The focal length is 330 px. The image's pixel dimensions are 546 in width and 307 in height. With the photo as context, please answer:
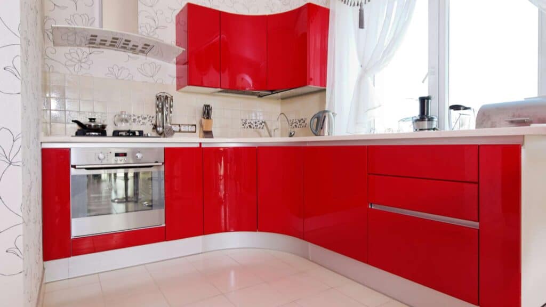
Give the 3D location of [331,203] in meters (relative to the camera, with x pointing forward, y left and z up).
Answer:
(2.05, -0.37, -0.31)

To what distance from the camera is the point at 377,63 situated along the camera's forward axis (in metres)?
2.30

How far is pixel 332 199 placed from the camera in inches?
80.3

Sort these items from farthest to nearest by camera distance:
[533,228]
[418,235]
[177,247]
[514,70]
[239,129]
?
[239,129] > [177,247] > [514,70] > [418,235] > [533,228]

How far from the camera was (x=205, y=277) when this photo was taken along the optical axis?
1984 mm

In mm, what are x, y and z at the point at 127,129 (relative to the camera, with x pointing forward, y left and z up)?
(2641, 1178, 192)

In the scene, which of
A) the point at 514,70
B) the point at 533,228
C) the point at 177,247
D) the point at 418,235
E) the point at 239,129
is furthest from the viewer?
the point at 239,129

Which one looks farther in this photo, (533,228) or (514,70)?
(514,70)

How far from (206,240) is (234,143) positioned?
76 cm

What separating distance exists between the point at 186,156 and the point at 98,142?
0.56 metres

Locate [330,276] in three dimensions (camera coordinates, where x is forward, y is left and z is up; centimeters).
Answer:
(199, -35, -75)

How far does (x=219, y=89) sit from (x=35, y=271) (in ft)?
6.18

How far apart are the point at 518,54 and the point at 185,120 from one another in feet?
7.99

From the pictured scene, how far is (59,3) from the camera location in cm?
244

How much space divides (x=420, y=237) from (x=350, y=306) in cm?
48

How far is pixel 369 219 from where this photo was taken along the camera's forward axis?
1777mm

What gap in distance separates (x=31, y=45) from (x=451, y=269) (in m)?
2.00

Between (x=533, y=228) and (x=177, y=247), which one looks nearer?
(x=533, y=228)

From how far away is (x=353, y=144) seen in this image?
1882mm

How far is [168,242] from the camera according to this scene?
2.29 metres

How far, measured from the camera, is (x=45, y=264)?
6.30 ft

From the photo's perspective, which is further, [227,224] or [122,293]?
[227,224]

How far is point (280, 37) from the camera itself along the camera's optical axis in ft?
9.61
